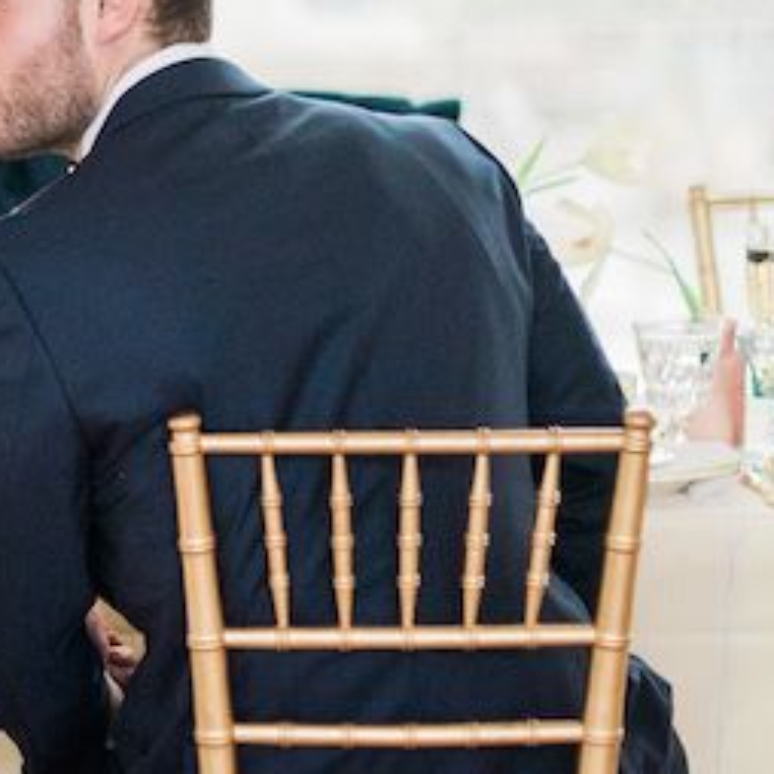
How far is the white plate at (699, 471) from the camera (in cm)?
268.8
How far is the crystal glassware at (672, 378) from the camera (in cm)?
283.8
